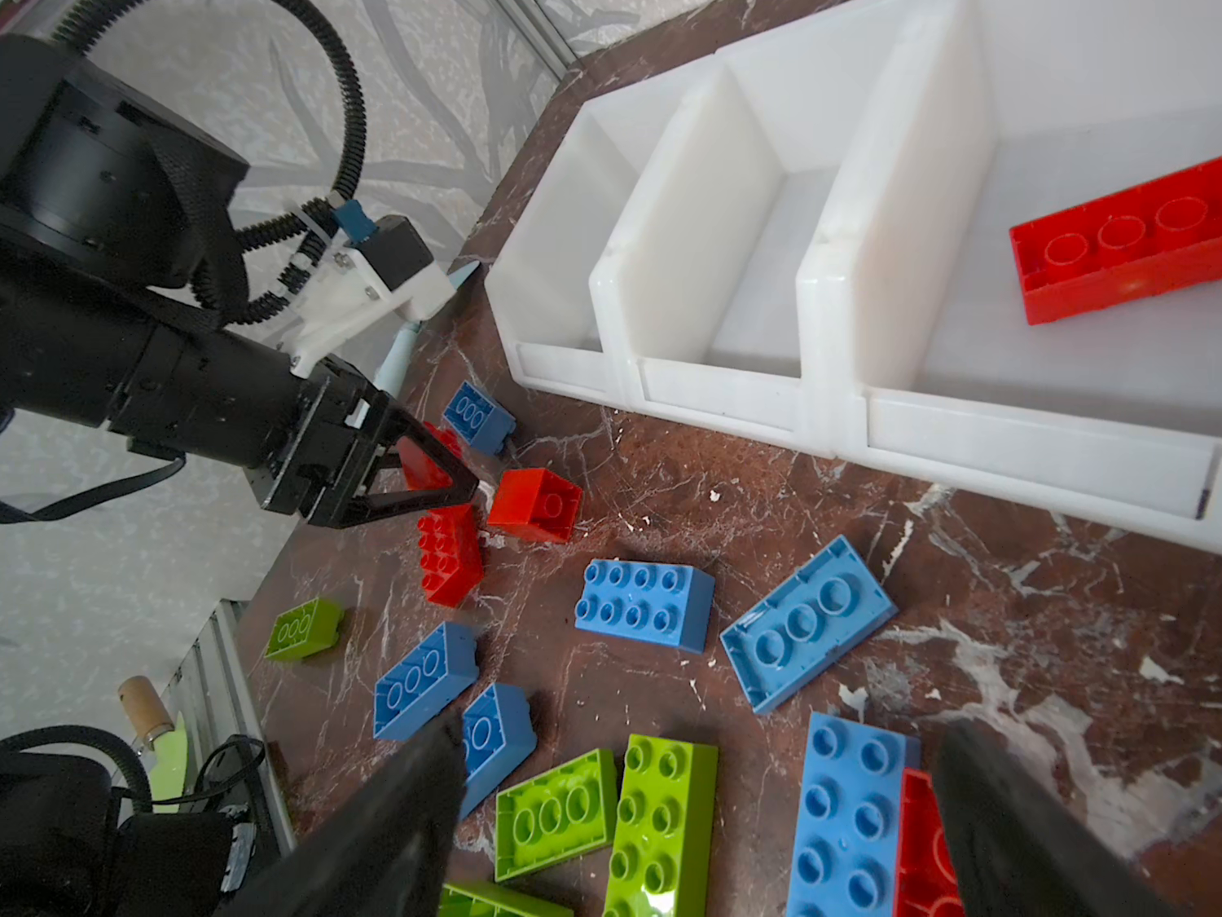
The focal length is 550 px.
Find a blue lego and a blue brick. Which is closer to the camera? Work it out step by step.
Blue lego: pixel (427, 681), depth ≈ 31.5 cm
Blue brick: pixel (828, 606), depth ≈ 21.1 cm
Compare the depths: 21.1 < 31.5
Closer to the camera: blue brick
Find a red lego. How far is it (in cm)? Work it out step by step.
Position in the image: (1165, 235)
Edge pixels: (1118, 192), (1153, 295)
Apparent size = √((1153 − 1118)² + (295 − 192)²) = 109 px
Real size ≈ 3.6 cm
Depth = focal length × real size ÷ apparent size = 550 × 3.6 ÷ 109 = 18.2 cm
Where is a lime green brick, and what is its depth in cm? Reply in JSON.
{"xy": [557, 809], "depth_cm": 24.1}
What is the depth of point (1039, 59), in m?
0.22
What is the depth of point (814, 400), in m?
0.20
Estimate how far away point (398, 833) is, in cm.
7.4
